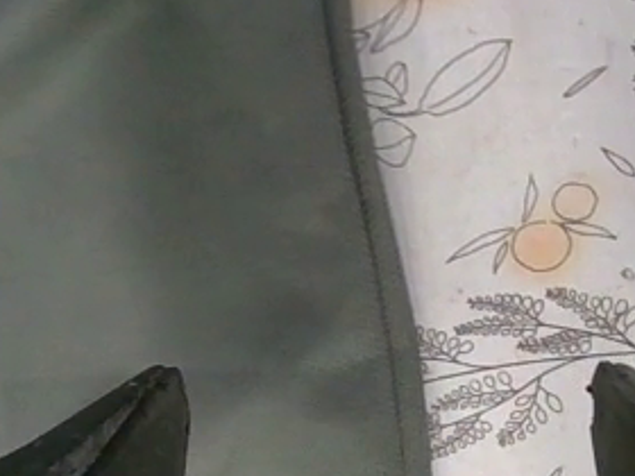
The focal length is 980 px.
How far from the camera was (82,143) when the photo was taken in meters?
0.200

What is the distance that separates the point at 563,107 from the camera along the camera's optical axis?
0.599 feet

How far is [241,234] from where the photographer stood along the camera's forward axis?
19.9 cm

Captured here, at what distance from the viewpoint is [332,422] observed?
0.206m

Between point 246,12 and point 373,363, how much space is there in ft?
0.240

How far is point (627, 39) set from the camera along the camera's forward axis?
0.177 meters

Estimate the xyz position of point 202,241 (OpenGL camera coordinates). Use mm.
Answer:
(-23, -1, -201)

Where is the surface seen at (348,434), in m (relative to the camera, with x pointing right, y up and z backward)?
(0.007, -0.041, -0.206)

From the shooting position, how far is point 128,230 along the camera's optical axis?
8.02 inches

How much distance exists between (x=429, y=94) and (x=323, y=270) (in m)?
0.041

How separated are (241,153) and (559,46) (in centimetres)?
6.4

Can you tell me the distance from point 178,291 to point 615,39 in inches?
3.93

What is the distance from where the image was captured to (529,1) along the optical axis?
178 mm

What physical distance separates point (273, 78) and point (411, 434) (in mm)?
78

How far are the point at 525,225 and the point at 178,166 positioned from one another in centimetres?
6.9

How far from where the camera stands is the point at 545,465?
0.205 m

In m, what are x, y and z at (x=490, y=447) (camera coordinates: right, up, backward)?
(0.037, -0.045, -0.207)

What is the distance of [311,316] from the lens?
7.87 inches
